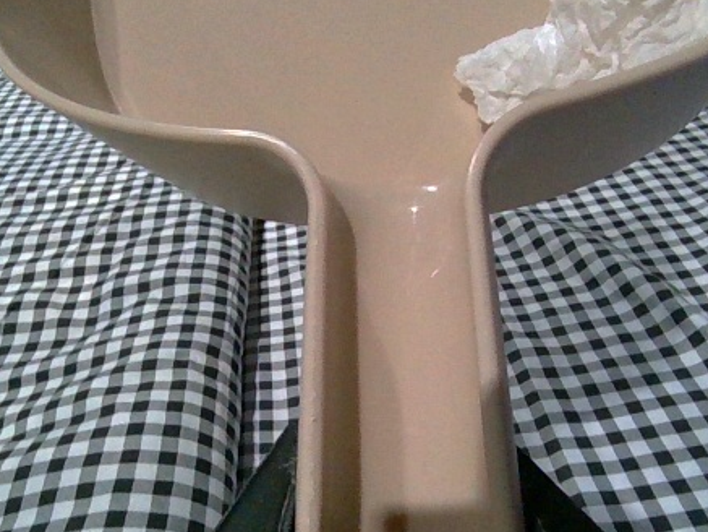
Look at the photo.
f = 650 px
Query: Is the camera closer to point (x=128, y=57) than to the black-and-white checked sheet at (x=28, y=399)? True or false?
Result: True
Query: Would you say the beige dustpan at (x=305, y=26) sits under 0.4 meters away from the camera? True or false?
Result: True
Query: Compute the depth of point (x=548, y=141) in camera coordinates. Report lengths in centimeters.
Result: 10.6 centimeters
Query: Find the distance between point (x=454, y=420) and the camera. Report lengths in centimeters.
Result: 8.8 centimeters
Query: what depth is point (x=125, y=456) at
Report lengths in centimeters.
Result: 35.1 centimeters
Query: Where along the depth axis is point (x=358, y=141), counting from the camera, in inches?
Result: 6.9 inches
